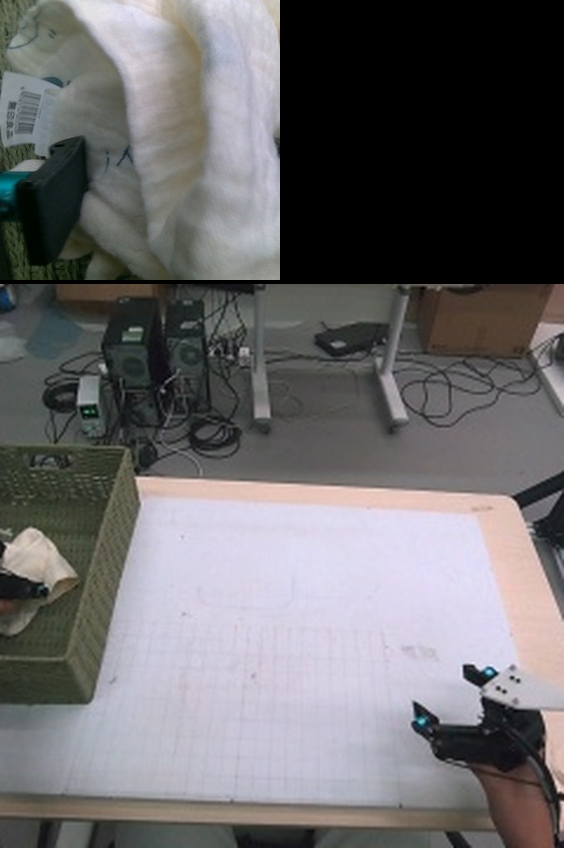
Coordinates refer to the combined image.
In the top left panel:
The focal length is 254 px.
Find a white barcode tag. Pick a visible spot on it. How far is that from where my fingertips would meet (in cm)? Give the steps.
Where the fingertips would meet: pixel (172, 156), depth ~ 11.4 cm
White barcode tag: pixel (22, 111), depth ~ 10.8 cm
Forward = object depth - fingertip depth = 10.8 - 11.4 = -0.6 cm
Right of the fingertips ~ -6.4 cm
Down from the fingertips ~ -2.0 cm
Total distance = sqrt(forward**2 + right**2 + down**2) = sqrt((-0.6)**2 + (-6.4)**2 + (-2.0)**2) = 6.7 cm
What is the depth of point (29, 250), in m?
0.07
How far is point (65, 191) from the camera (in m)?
0.08
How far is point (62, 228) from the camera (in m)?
0.08
